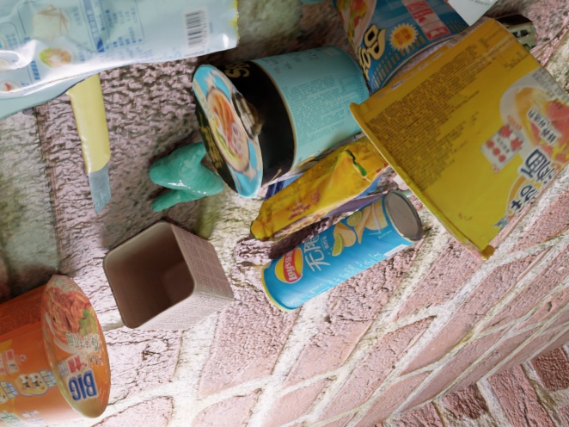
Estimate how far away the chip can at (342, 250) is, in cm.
97.8
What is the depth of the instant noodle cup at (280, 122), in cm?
64.8
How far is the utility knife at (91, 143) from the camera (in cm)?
63.5
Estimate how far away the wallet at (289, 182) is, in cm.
84.1
